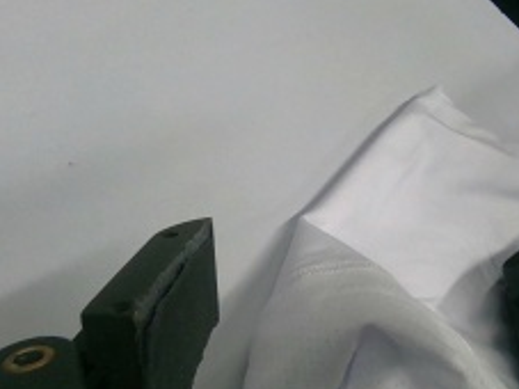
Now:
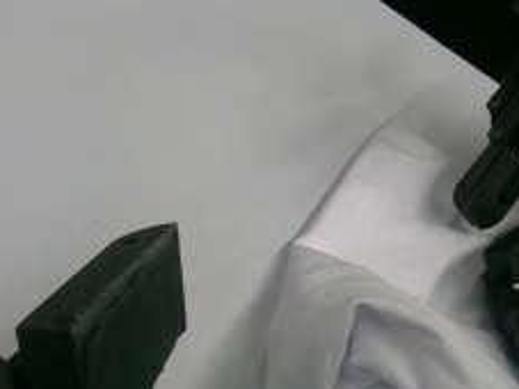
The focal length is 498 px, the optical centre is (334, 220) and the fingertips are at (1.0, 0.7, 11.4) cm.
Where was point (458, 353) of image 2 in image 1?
out of view
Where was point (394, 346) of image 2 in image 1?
[402, 376]
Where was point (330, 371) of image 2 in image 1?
out of view
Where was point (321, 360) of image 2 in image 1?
[312, 385]
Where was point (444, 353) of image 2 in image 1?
out of view
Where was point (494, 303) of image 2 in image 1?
[512, 323]
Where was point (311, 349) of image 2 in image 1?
[302, 367]
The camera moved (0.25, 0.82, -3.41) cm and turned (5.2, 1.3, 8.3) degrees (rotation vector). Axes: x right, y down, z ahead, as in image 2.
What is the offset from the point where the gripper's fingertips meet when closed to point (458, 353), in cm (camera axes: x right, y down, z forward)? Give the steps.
In image 1: out of view, so can't triangulate
Estimated depth ≈ 14.7 cm
Right of the camera = (x − centre x) × depth ÷ focal length = (458 − 334) × 14.7 ÷ 498 = 3.7 cm
Down from the camera = (y − centre y) × depth ÷ focal length = (353 − 220) × 14.7 ÷ 498 = 3.9 cm
From the fingertips = (right, down, depth) − fingertips = (3.7, 3.9, 14.7) − (1.0, 0.7, 11.4) = (2.7, 3.2, 3.3) cm
Is that point where the fingertips would close? no
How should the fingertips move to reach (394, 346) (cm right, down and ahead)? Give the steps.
In image 1: (402, 376)
Lens distortion: small
Without the rotation = (402, 376) rotated by (-5.2, -1.3, -8.3) degrees = (418, 415)
Parallax in y = 415 − 346 = 69 px
Pixels from centre = 415 − 220 = 195 px
Depth = (focal length × move down − pixels from centre × move ahead) ÷ parallax = (498 × 0.82 − 195 × (-3.41)) ÷ 69 = (408.36 − (-664.95)) ÷ 69 = 1073.31 ÷ 69 = 15.6 cm
Right of the camera = (x − centre x) × depth ÷ focal length = (394 − 334) × 15.6 ÷ 498 = 1.9 cm
Down from the camera = (y − centre y) × depth ÷ focal length = (346 − 220) × 15.6 ÷ 498 = 3.9 cm
From the fingertips = (right, down, depth) − fingertips = (1.9, 3.9, 15.6) − (1.0, 0.7, 11.4) = (0.9, 3.2, 4.2) cm
Is that point where the fingertips would close? no
